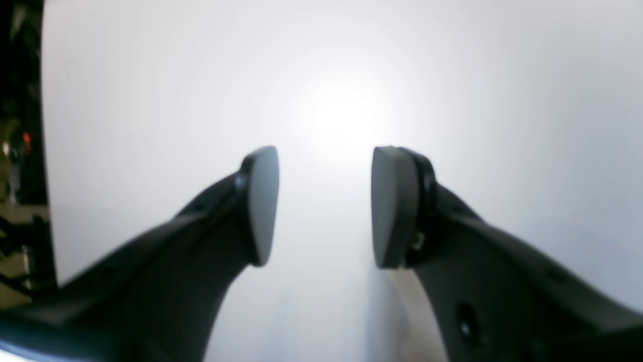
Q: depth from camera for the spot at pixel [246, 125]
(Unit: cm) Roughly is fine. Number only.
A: 26
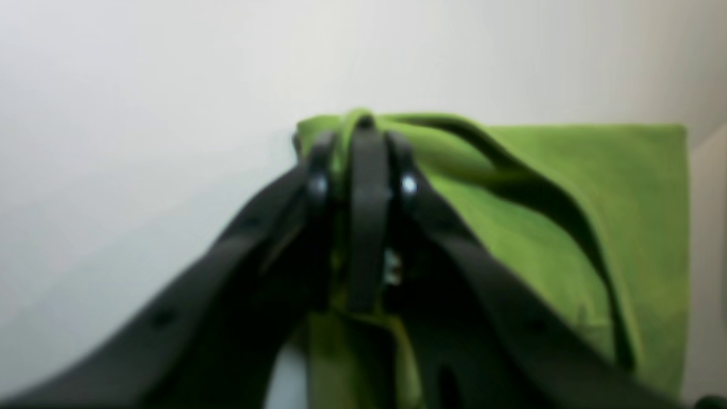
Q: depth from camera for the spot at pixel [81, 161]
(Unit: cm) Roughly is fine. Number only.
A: 10
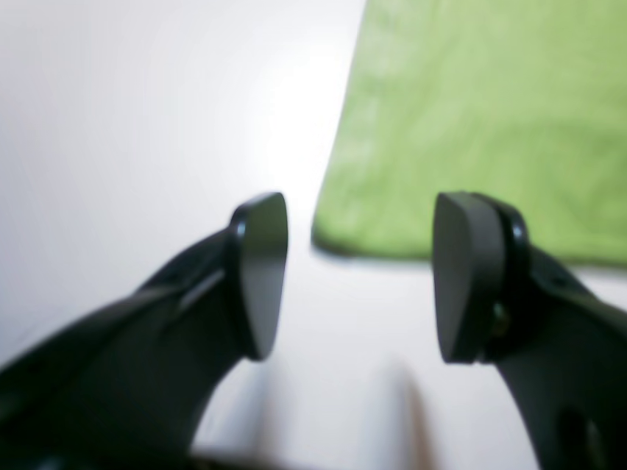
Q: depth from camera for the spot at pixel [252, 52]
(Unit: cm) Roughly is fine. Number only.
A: 20
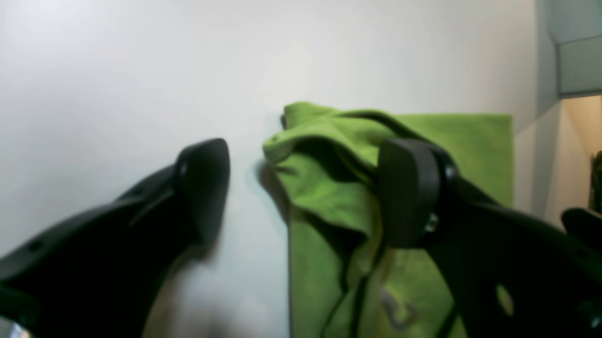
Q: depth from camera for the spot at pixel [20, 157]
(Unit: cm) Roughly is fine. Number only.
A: 9
